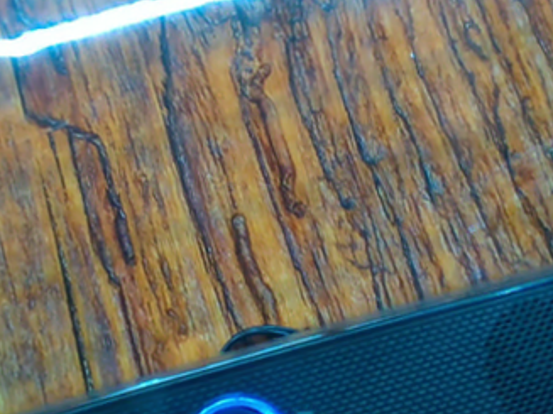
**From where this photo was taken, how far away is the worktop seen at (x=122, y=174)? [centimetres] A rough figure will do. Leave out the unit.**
33

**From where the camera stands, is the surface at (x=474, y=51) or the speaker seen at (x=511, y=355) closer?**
speaker seen at (x=511, y=355)

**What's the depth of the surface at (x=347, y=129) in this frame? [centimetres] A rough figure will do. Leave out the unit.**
35

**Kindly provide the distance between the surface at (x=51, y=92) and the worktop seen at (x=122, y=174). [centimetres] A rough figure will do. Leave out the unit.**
5

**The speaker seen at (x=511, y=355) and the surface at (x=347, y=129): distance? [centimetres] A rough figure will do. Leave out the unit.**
13

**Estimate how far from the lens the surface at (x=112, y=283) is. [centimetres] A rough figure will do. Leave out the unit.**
33

